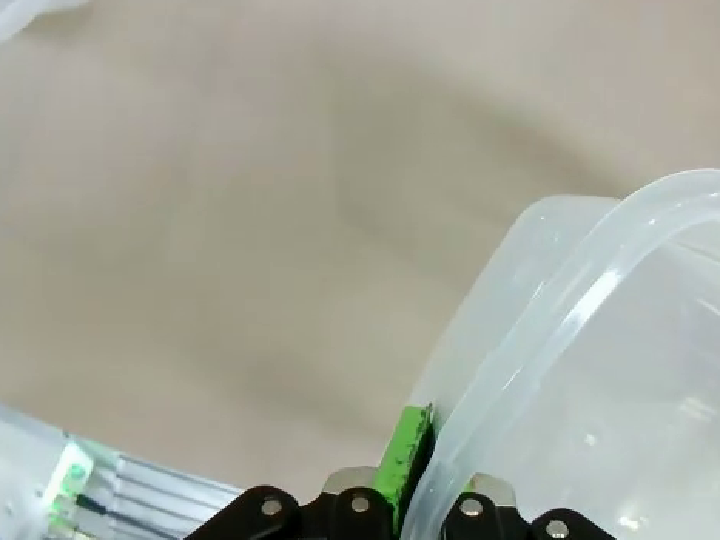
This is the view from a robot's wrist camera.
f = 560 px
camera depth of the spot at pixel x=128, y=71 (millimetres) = 270
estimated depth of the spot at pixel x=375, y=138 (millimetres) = 291
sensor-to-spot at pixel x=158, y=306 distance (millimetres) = 318
